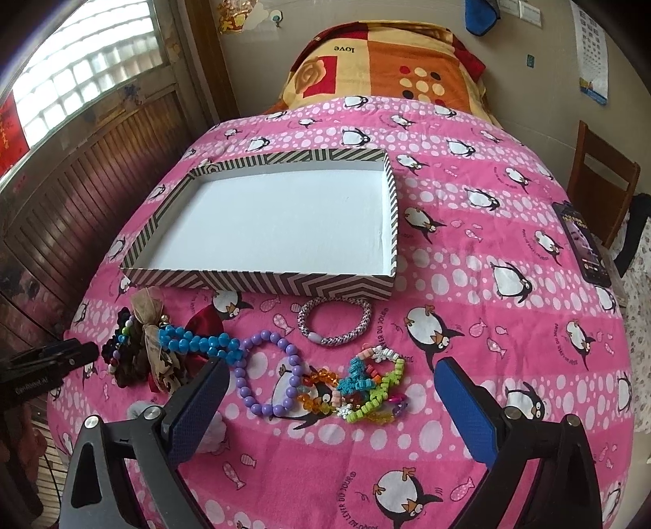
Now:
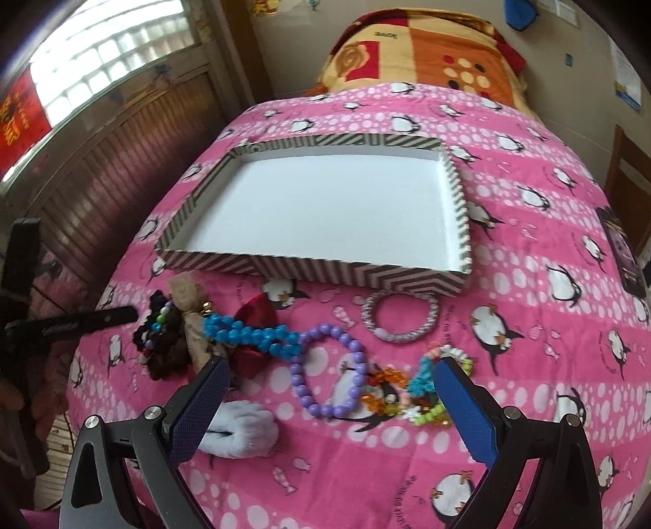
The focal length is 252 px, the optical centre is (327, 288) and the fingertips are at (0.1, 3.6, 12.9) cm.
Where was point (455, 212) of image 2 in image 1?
[391, 219]
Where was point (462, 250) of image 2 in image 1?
[392, 255]
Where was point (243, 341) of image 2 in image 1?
[192, 349]
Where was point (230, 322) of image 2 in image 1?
[182, 332]
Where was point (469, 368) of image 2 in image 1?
[402, 367]
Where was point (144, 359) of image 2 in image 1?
[112, 369]
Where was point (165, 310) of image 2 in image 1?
[129, 324]
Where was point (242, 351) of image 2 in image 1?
[192, 358]
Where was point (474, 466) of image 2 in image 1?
[416, 463]
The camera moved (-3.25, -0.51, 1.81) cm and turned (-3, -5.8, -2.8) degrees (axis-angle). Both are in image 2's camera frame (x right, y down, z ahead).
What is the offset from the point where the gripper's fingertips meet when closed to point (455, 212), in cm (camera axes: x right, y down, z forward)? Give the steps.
Match in image 1: (391, 219)
Lens distortion: too large to triangulate
Estimated depth ≈ 21.4 cm
Right of the camera ≈ 12.4 cm
Down from the camera ≈ -7.5 cm
Offset = (right, down, depth) − fingertips = (12.4, -7.5, 21.4) − (0.1, 3.6, 12.9) = (12.3, -11.1, 8.5) cm
Is that point where the fingertips would close? no
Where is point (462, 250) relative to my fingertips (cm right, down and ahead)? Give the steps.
Match in image 1: (392, 255)
Lens distortion: too large to triangulate
Estimated depth ≈ 18.2 cm
Right of the camera ≈ 11.0 cm
Down from the camera ≈ -3.1 cm
Offset = (right, down, depth) − fingertips = (11.0, -3.1, 18.2) − (0.1, 3.6, 12.9) = (10.9, -6.7, 5.3) cm
Is that point where the fingertips would close? no
